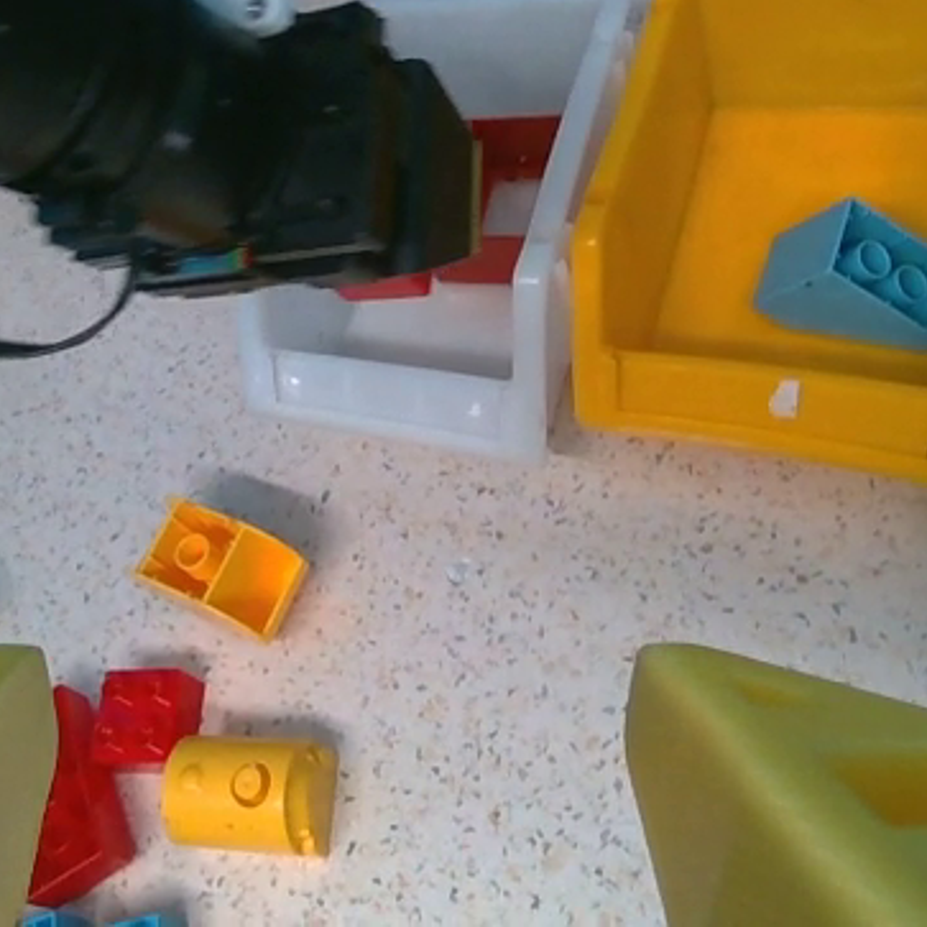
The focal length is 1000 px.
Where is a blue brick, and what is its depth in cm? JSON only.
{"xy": [849, 274], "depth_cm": 32.3}
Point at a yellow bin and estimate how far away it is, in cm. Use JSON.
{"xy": [810, 72], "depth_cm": 38.3}
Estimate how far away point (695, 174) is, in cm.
39.9
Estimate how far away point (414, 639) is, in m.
0.343
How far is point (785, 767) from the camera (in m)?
0.066
